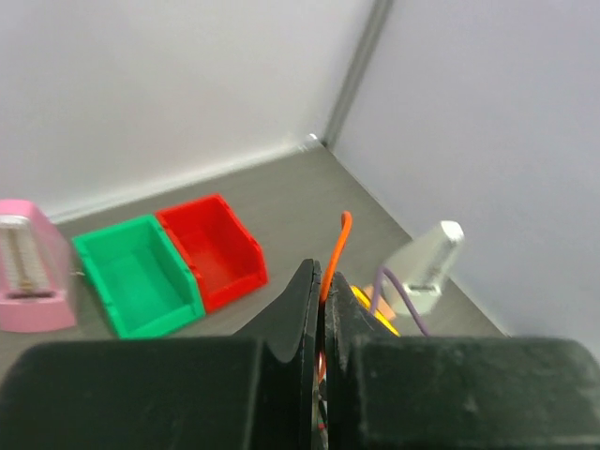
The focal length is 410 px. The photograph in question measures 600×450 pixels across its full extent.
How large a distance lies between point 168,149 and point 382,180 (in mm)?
497

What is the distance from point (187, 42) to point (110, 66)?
0.392 ft

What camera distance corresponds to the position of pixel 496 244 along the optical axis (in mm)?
809

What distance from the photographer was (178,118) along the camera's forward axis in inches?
29.20

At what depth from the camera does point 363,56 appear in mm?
892

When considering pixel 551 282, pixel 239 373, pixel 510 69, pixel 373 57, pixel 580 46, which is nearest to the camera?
pixel 239 373

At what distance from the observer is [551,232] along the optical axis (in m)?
0.716

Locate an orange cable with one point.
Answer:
(337,251)

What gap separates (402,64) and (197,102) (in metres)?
0.428

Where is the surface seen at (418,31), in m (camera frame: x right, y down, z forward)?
(0.236, -0.385, 0.787)

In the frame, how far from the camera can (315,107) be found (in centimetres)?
96.5

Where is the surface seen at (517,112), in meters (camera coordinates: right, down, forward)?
(0.389, -0.202, 0.692)

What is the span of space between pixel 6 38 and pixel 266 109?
1.500 ft

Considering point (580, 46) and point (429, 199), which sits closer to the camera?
point (580, 46)

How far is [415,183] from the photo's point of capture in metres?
0.914

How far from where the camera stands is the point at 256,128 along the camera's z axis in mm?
890

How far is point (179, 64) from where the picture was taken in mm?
663

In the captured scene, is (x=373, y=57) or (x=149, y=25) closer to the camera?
(x=149, y=25)
